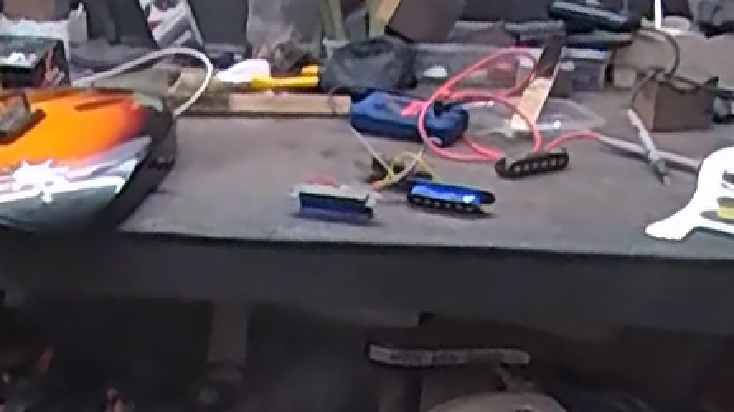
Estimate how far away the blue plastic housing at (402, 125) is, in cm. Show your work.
Opposite edges: (350, 108), (466, 129)
True span: about 11.8 cm
Span in the image = sqrt((466 - 350)^2 + (129 - 108)^2) = 118 px
Focal length: about 1000 px
Distance from the camera = focal length * true span / span in the image = 1000 * 11.8 / 118 = 100.0 cm
